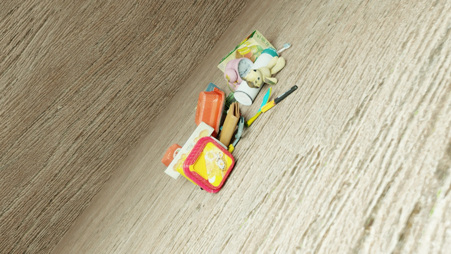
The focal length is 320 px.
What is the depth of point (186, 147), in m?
0.965
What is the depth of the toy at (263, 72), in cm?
99.9
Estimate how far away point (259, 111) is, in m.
0.902
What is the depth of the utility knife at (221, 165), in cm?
89.9
